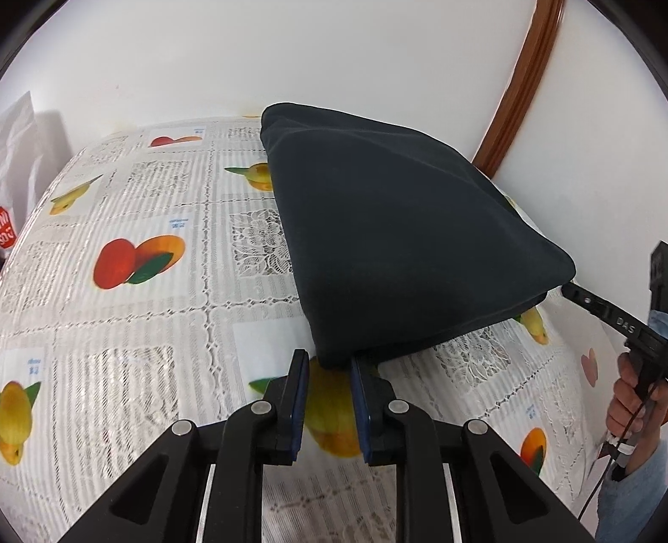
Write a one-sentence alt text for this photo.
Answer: Black gripper fingers reach toward a dark cloth on a table with a fruit-patterned cover.
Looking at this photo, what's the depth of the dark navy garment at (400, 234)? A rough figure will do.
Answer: 15 centimeters
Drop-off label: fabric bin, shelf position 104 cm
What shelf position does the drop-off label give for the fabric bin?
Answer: 104 cm
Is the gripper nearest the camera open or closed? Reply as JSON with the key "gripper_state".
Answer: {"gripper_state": "open"}
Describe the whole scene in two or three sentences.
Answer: A dark piece of fabric lies on a table covered with a pale, fruit-printed cloth, with black gripper fingers in the foreground. At the right, a hand holds a black device with a cable. A white wall with a strip of brown wood is behind, and part of a white bag shows at the left.
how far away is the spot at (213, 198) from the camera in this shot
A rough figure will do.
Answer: 23 centimeters
